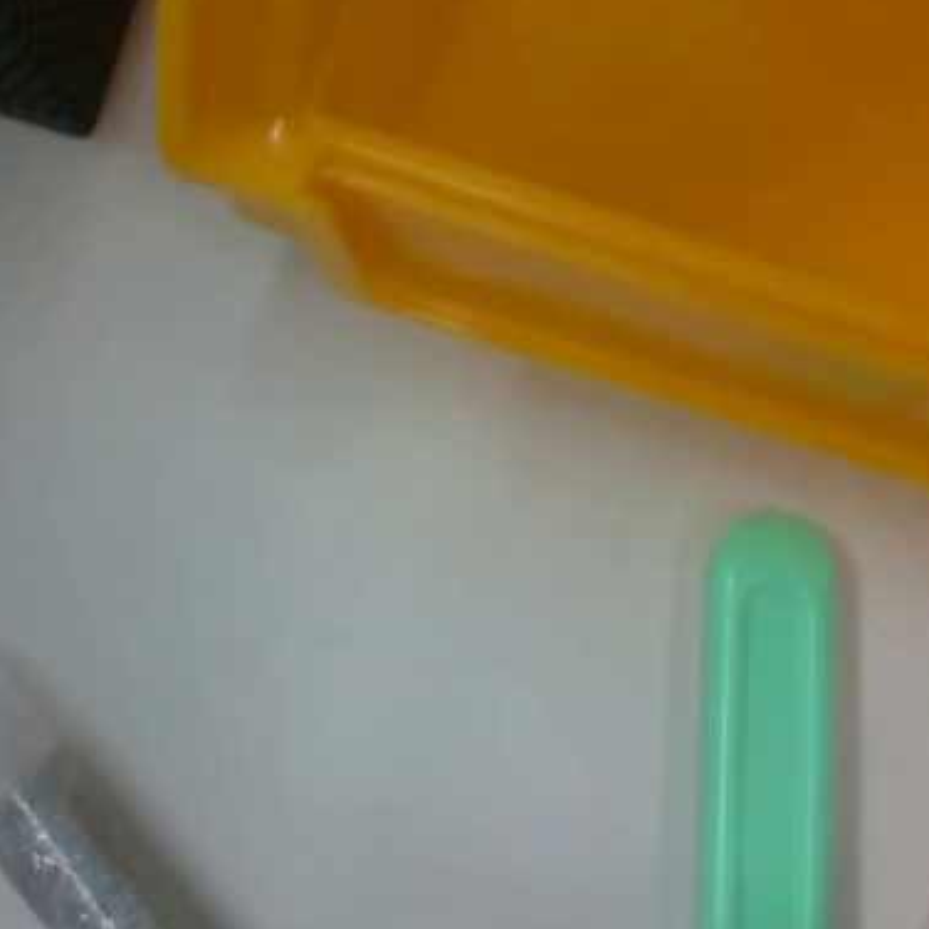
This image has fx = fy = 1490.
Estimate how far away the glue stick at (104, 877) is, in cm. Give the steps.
Physical span ~ 1.7 cm
Edges: (42, 924), (155, 840)
Apparent span = sqrt((155 - 42)**2 + (924 - 840)**2) = 141 px
Depth = focal length * physical span / apparent span = 1490 * 1.7 / 141 = 18.0 cm
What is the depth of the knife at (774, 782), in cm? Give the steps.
Physical span ~ 1.6 cm
Edges: (705, 781), (833, 783)
Apparent span = sqrt((833 - 705)**2 + (783 - 781)**2) = 128 px
Depth = focal length * physical span / apparent span = 1490 * 1.6 / 128 = 18.6 cm
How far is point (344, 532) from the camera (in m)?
0.197
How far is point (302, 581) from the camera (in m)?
0.196
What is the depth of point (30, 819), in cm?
19.3
